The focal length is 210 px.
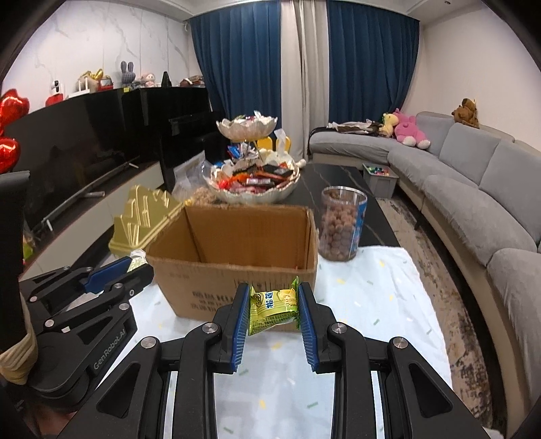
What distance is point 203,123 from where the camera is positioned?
193.0 cm

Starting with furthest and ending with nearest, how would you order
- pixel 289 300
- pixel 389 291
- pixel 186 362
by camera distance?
pixel 389 291
pixel 289 300
pixel 186 362

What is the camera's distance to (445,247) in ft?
3.373

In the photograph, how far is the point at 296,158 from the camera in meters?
2.521

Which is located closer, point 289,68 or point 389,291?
point 389,291

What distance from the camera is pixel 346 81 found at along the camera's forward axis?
1.977 metres

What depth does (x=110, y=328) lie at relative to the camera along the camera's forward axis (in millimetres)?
74

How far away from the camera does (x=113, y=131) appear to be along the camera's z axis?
4.112 ft

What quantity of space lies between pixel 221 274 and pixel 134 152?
197.9 centimetres

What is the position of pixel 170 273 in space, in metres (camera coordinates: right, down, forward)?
(-0.140, 0.056, 0.257)

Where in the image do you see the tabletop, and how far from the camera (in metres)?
(379,297), 0.355 metres

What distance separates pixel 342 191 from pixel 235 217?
0.252 m

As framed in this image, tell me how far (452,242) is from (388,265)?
0.743 m

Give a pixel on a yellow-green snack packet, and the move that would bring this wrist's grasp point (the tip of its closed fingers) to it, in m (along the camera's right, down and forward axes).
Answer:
(274, 310), offset (-0.001, 0.007, -0.018)

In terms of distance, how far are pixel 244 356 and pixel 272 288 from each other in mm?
137

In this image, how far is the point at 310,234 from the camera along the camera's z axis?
0.327 metres

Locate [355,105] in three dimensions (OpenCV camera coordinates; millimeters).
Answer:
(1030, -1602, 2135)

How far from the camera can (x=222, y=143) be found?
237.9cm

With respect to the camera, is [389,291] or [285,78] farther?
[285,78]
